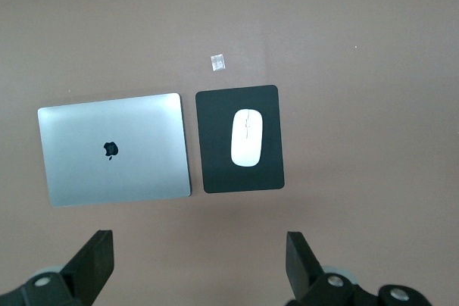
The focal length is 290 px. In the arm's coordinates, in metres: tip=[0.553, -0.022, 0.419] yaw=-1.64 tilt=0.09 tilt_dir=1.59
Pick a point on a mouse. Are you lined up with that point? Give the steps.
Mouse: pixel (247, 138)
Spot straight below the gripper: (233, 138)
Gap right in the image ≈ 0.026 m
Gap up in the image ≈ 0.000 m
Image right, in the arm's axes = (cos(yaw), sin(yaw)) = (cos(-1.64), sin(-1.64)) = (-0.069, -0.998)
Image up, in the arm's axes = (-sin(yaw), cos(yaw)) = (0.998, -0.069)
Move = gap right × image right + gap up × image up = 0.026 × (-0.069, -0.998) + 0.000 × (0.998, -0.069) = (-0.002, -0.026) m
Goal = tip + move = (0.553, -0.022) + (-0.002, -0.026) = (0.551, -0.048) m
Length of the move = √((-0.002)² + (-0.026)²) = 0.026 m
Lined up (within 0.02 m)? 0.026 ≥ 0.02, so no
